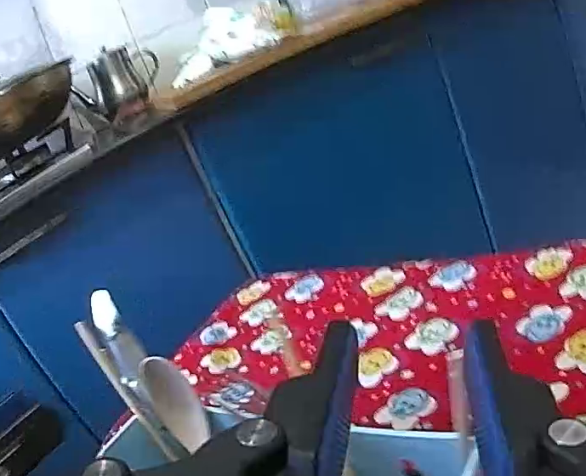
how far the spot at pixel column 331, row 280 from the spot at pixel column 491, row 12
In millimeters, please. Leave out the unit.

707

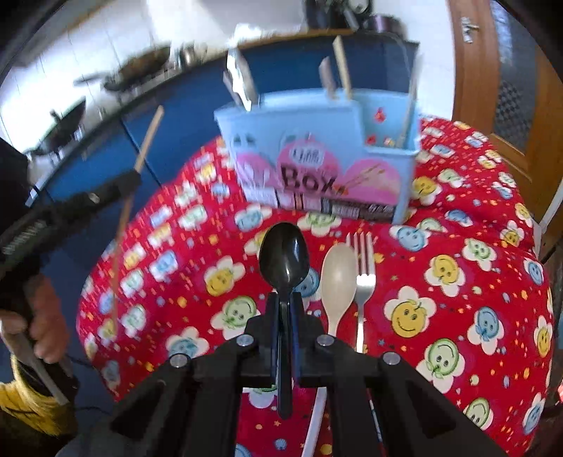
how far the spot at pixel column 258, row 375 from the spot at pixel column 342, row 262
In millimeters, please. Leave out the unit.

112

